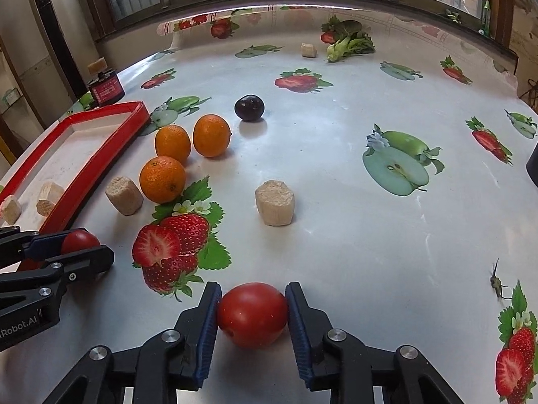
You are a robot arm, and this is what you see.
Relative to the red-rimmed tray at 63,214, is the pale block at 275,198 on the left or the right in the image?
right
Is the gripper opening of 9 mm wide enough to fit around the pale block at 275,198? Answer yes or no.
no
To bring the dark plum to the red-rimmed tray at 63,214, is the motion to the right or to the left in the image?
left
